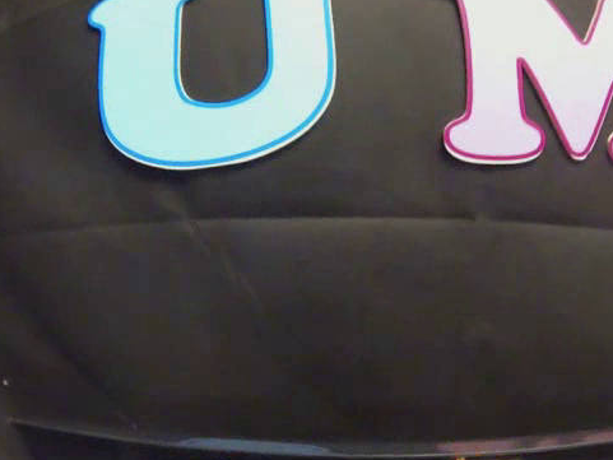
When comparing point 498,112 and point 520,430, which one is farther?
point 520,430

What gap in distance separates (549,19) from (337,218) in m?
0.384

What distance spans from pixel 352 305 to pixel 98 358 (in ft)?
1.196

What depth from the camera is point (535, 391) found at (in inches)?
17.34

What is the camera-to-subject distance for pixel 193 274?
47.0cm

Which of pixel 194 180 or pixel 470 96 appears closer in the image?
pixel 470 96

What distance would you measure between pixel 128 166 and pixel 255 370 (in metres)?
0.321

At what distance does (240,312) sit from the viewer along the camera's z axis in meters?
0.471

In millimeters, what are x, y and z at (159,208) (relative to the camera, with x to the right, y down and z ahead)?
(-168, -33, 463)

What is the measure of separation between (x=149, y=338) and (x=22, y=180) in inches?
12.31

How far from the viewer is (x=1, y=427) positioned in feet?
1.880

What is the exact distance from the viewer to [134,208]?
466mm

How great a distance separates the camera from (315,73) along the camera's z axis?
0.421m

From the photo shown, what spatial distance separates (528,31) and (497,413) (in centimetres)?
55.0

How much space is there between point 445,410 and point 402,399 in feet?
0.205

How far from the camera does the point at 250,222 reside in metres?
0.454

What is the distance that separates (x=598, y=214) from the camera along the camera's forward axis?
0.405m

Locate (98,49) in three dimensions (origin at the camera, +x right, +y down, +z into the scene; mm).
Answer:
(-268, -280, 442)

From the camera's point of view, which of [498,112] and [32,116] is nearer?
[498,112]

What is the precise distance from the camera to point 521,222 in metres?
0.419

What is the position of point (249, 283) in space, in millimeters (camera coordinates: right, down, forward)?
(-65, 68, 465)
